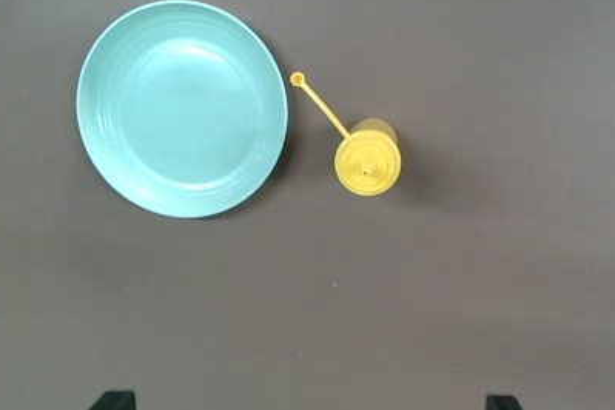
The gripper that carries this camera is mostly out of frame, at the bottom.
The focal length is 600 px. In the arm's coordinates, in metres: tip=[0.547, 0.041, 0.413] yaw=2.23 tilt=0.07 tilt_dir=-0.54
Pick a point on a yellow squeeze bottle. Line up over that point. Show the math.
Yellow squeeze bottle: at (366, 157)
Spot straight below the gripper: (368, 191)
Error right in the image ≈ 0.004 m
Error up in the image ≈ 0.045 m
Image right, in the arm's axes = (cos(yaw), sin(yaw)) = (cos(2.23), sin(2.23)) = (-0.612, 0.790)
Image up, in the arm's axes = (-sin(yaw), cos(yaw)) = (-0.790, -0.612)
Move = error right × image right + error up × image up = 0.004 × (-0.612, 0.790) + 0.045 × (-0.790, -0.612) = (-0.038, -0.024) m
Target = tip + move = (0.547, 0.041) + (-0.038, -0.024) = (0.509, 0.017) m
Distance to move = √((-0.038)² + (-0.024)²) = 0.045 m
Lined up before moving (within 0.02 m)? 0.045 ≥ 0.02, so no
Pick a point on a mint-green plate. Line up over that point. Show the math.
Mint-green plate: at (182, 108)
Spot straight below the gripper: (368, 191)
Error right in the image ≈ -0.175 m
Error up in the image ≈ 0.081 m
Image right, in the arm's axes = (cos(yaw), sin(yaw)) = (cos(2.23), sin(2.23)) = (-0.612, 0.790)
Image up, in the arm's axes = (-sin(yaw), cos(yaw)) = (-0.790, -0.612)
Move = error right × image right + error up × image up = -0.175 × (-0.612, 0.790) + 0.081 × (-0.790, -0.612) = (0.043, -0.188) m
Target = tip + move = (0.547, 0.041) + (0.043, -0.188) = (0.590, -0.147) m
Distance to move = √(0.043² + (-0.188)²) = 0.193 m
Lined up before moving (within 0.02 m)? 0.193 ≥ 0.02, so no
